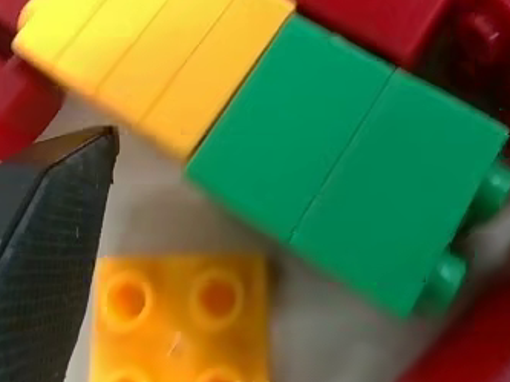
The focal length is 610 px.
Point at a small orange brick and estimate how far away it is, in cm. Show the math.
Position in the image: (179, 372)
Opposite edges: (90, 353), (270, 351)
Size in the image = √((270 − 90)² + (353 − 351)²) = 180 px
Physical size ≈ 2.9 cm
Depth = focal length × physical size / size in the image = 610 × 2.9 / 180 = 9.8 cm
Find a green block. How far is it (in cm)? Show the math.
Position in the image: (348, 158)
Opposite edges: (357, 290), (471, 109)
Size in the image = √((471 − 357)² + (290 − 109)²) = 214 px
Physical size ≈ 3.1 cm
Depth = focal length × physical size / size in the image = 610 × 3.1 / 214 = 8.8 cm
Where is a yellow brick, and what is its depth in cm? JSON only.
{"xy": [158, 49], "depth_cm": 9.9}
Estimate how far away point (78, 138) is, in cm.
8.8
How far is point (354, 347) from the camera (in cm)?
10.2
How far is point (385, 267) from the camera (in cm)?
8.3
